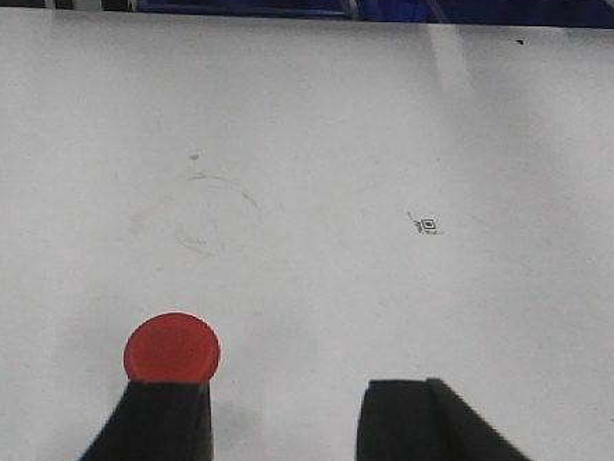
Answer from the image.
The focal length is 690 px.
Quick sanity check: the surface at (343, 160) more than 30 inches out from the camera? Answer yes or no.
No

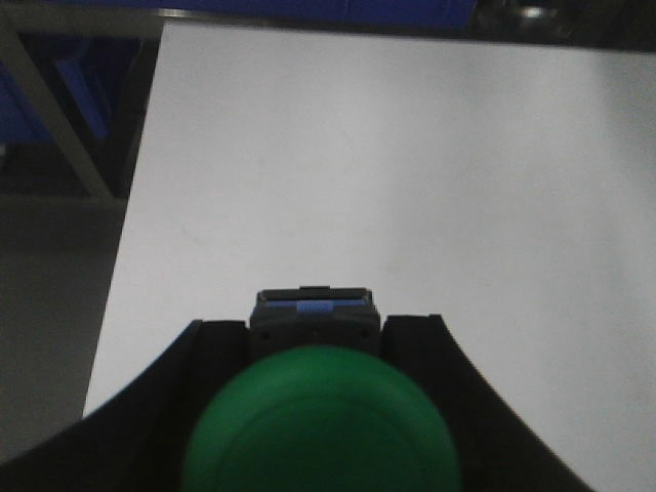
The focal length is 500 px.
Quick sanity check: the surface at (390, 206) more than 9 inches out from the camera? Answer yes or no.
Yes

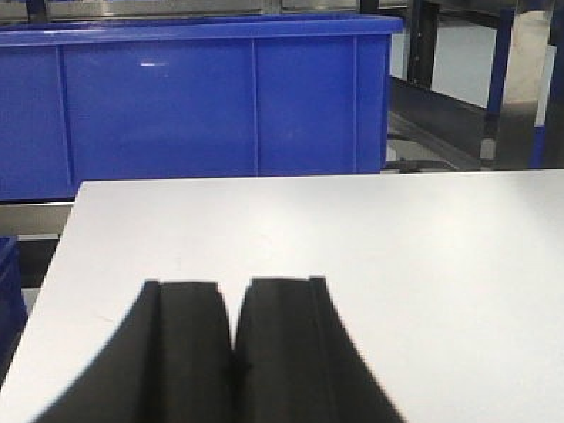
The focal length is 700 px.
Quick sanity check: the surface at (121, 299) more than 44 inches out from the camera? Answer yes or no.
No

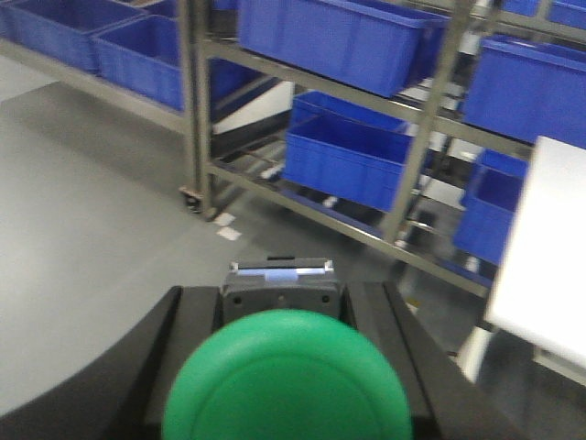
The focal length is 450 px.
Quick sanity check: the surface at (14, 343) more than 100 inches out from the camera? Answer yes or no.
No

